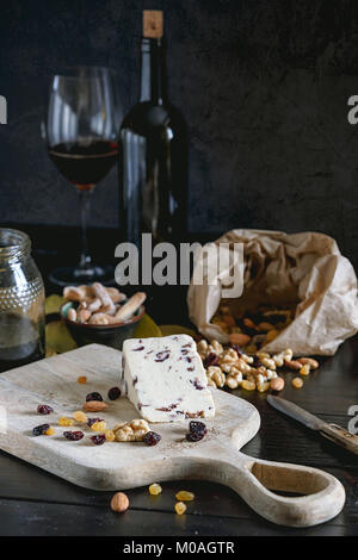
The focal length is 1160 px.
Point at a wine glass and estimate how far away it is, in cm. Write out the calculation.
Location: (84, 148)
Edges: (81, 281), (84, 67)
Size in pixels = sqrt((84 - 81)^2 + (281 - 67)^2) = 214 px
Actual size: about 22.6 cm
Distance from the camera = focal length * actual size / size in pixels = 1160 * 22.6 / 214 = 122.5 cm
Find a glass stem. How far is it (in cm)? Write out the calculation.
Location: (84, 228)
Edges: (85, 190), (85, 269)
Size in pixels = 269 - 190 = 79 px
Actual size: about 8.9 cm
Distance from the camera = focal length * actual size / size in pixels = 1160 * 8.9 / 79 = 130.7 cm
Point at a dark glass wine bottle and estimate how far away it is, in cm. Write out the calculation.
Location: (153, 150)
Edges: (153, 12), (155, 241)
Size in pixels = sqrt((155 - 153)^2 + (241 - 12)^2) = 229 px
Actual size: about 23.9 cm
Distance from the camera = focal length * actual size / size in pixels = 1160 * 23.9 / 229 = 121.1 cm
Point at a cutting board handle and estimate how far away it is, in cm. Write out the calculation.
Location: (289, 481)
Edges: (234, 477), (343, 505)
Size in pixels = sqrt((343 - 234)^2 + (505 - 477)^2) = 113 px
Actual size: about 8.6 cm
Distance from the camera = focal length * actual size / size in pixels = 1160 * 8.6 / 113 = 88.3 cm
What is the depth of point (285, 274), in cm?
118.0
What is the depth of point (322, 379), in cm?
107.8
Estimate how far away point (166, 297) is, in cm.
123.7
